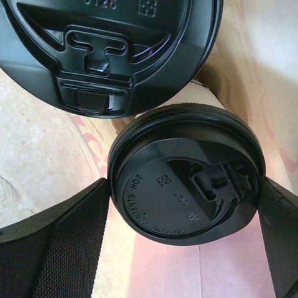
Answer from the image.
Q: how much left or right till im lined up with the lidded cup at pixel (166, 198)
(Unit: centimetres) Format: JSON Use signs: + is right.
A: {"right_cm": -0.9}
